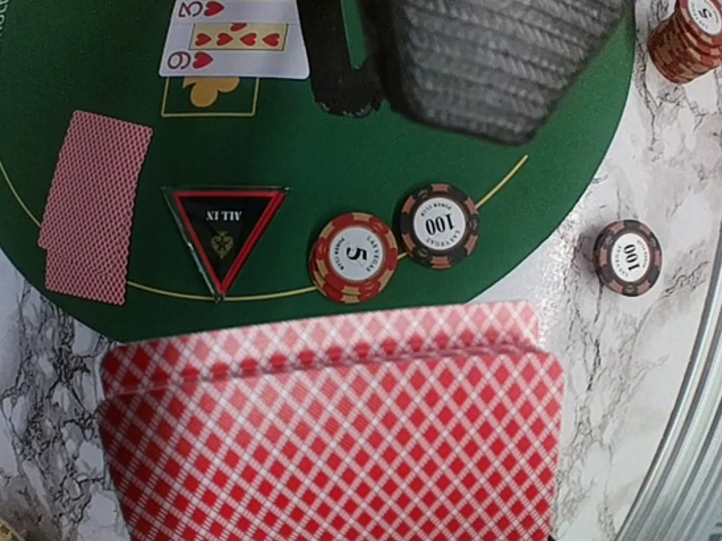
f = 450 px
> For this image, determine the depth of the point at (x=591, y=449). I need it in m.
0.232m
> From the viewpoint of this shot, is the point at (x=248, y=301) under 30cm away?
Yes
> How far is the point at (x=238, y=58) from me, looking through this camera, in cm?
21.9cm
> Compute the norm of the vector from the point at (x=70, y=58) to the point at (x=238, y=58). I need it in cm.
12.0cm
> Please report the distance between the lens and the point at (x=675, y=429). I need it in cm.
22.9cm
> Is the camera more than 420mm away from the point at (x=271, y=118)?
No
